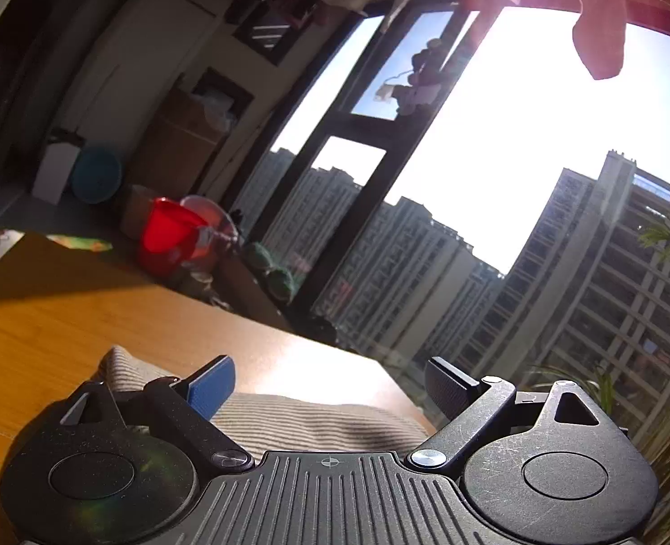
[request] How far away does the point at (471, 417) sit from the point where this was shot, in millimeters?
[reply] 75 mm
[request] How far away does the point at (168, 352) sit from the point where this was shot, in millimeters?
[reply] 280 mm
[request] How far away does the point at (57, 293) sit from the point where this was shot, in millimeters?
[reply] 231 mm
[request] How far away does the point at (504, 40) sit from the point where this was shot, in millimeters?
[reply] 1258 mm
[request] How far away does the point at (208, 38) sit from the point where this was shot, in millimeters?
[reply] 1810 mm
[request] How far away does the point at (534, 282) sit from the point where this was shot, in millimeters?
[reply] 996 mm
